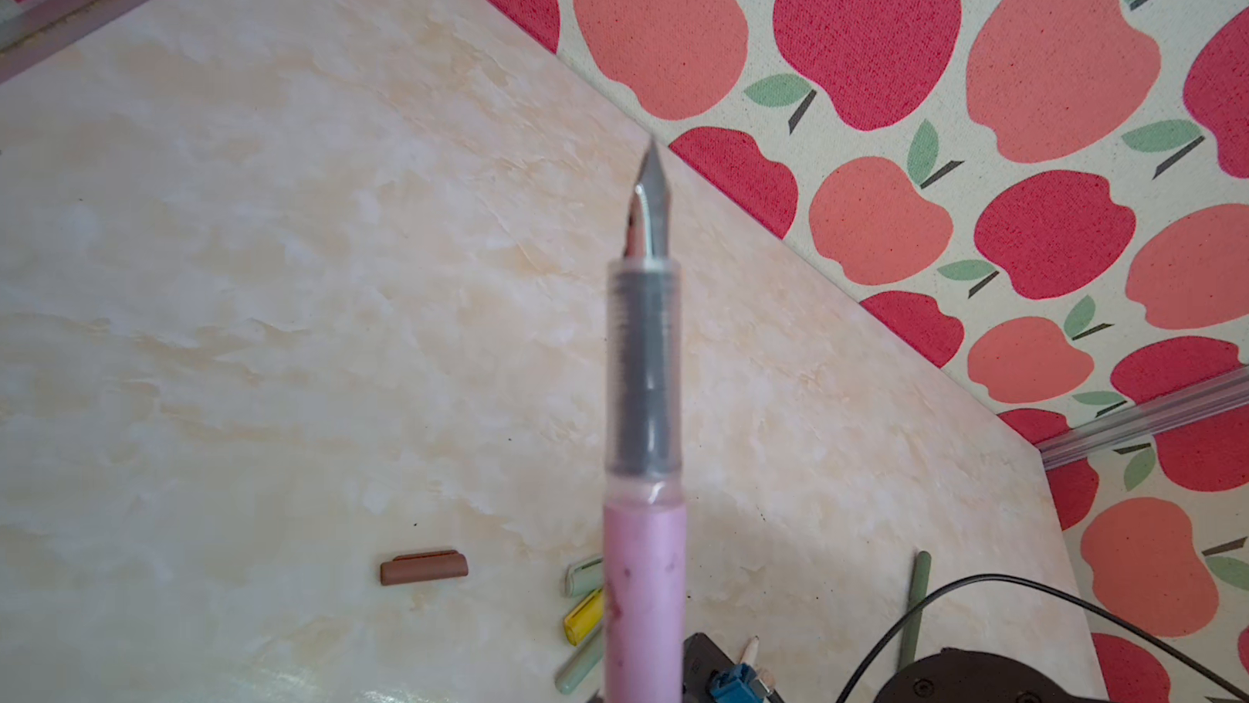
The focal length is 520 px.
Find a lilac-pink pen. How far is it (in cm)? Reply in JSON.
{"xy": [646, 500], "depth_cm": 6.8}
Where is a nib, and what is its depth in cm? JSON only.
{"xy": [646, 243], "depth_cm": 6.7}
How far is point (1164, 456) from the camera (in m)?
0.762
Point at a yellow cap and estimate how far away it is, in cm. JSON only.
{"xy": [584, 616], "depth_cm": 30.8}
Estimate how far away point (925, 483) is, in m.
0.609
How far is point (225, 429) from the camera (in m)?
0.254
